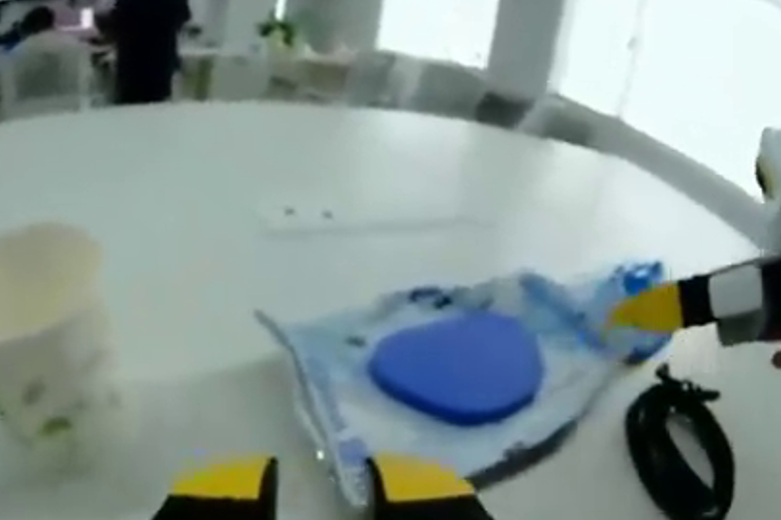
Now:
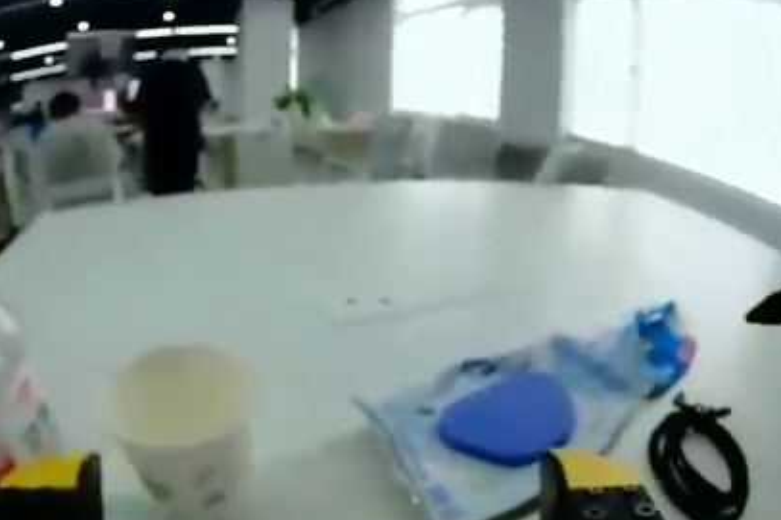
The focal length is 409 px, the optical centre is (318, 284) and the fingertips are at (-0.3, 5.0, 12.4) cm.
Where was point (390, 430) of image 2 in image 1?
[300, 360]
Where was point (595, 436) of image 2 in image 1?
[568, 397]
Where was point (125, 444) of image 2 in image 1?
out of view
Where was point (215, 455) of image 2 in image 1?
[46, 365]
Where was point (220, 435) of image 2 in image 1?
[38, 331]
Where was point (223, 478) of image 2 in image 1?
[63, 398]
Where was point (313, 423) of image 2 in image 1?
[217, 344]
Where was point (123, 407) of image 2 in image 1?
out of view
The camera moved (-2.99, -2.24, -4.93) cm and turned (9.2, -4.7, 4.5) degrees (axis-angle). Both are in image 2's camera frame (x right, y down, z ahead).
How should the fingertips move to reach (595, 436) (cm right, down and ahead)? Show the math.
Same point in image 1: (568, 397)
Lens distortion: too large to triangulate
Estimated depth: about 21.1 cm
Right of the camera: about 18.3 cm
Down from the camera: about 10.1 cm
From the fingertips = (right, down, depth) - fingertips = (18.3, 10.1, 21.1) - (-0.3, 5.0, 12.4) = (18.6, 5.1, 8.7) cm
Between the fingers? no
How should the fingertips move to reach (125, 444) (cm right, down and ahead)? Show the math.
Same point in image 1: out of view, so can't triangulate
Estimated depth: about 13.8 cm
Right of the camera: about -7.6 cm
Down from the camera: about 6.2 cm
From the fingertips = (right, down, depth) - fingertips = (-7.6, 6.2, 13.8) - (-0.3, 5.0, 12.4) = (-7.3, 1.2, 1.4) cm
Between the fingers? no
